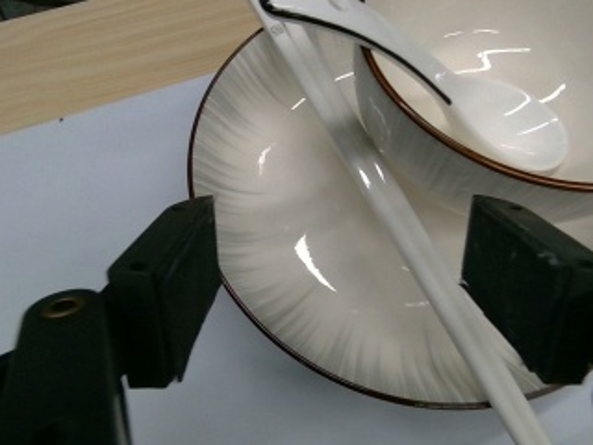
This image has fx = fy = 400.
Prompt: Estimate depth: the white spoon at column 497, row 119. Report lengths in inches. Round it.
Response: 6 inches

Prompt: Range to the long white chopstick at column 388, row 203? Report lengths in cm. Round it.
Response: 14 centimetres

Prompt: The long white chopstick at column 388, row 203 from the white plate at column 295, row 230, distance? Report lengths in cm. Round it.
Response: 4 centimetres

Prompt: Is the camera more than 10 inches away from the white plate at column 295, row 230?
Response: nope

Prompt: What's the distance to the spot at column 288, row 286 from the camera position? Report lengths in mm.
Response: 155 millimetres

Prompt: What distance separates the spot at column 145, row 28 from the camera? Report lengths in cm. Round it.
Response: 25 centimetres

